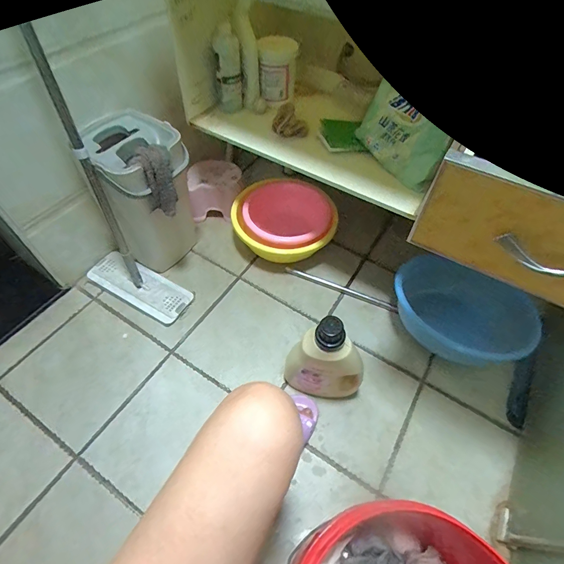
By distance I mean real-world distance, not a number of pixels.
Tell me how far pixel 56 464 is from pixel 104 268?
536 millimetres

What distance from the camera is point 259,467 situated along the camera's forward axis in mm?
310

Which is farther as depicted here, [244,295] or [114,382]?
[244,295]

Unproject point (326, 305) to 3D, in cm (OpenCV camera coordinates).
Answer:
(13.6, 7.1, 102.4)

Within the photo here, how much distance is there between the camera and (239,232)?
1.070 meters

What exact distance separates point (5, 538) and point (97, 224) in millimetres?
750

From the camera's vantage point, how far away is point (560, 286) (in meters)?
0.439

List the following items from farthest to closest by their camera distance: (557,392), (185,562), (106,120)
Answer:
1. (106,120)
2. (557,392)
3. (185,562)

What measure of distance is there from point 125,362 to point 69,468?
25.3 cm

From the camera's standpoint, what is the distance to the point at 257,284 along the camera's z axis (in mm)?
1060

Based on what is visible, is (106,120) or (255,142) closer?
(106,120)

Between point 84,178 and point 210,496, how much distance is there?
79.9 cm

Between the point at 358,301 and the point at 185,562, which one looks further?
the point at 358,301

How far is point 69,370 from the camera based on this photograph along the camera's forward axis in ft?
2.879

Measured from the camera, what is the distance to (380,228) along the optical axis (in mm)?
1122

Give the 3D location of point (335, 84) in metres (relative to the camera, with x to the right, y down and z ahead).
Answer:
(0.164, -0.600, 1.020)

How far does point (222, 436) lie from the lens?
32.7cm

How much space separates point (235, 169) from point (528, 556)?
1.210 metres

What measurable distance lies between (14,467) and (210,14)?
3.550 ft

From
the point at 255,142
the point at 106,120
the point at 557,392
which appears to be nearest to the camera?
the point at 557,392

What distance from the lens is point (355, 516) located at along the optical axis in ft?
1.397

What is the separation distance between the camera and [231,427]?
32.8 cm

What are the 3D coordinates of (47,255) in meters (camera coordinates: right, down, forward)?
(-0.687, -0.079, 0.985)
